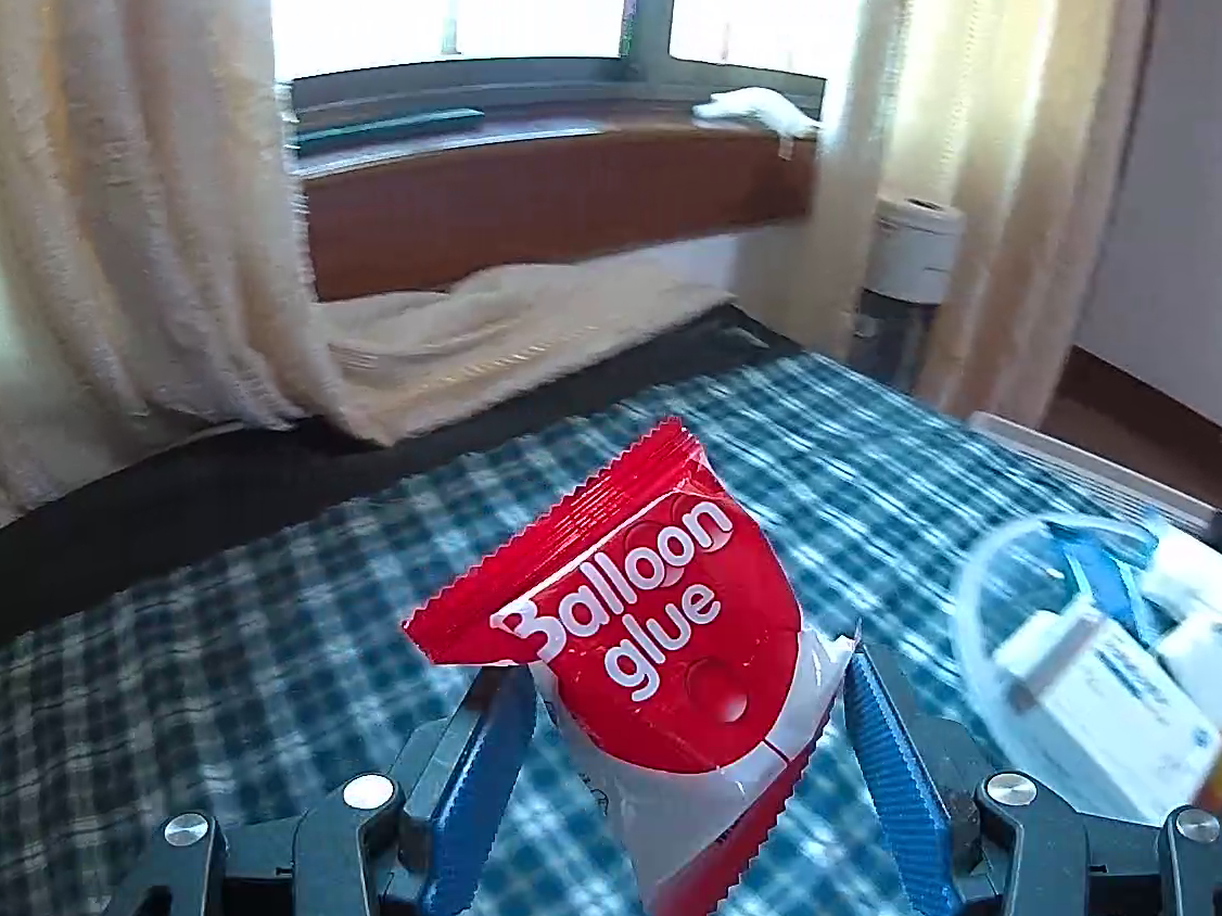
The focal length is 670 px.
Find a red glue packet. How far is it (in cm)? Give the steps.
Location: (645, 601)
Opposite edges: (571, 756), (783, 572)
Span in pixels = √((783 − 571)² + (756 − 572)²) = 281 px
Real span ≈ 4.9 cm
Depth = focal length × real span / span in pixels = 670 × 4.9 / 281 = 11.7 cm
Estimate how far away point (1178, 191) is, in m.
1.818
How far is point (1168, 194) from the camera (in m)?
1.855
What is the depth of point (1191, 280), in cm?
192.3
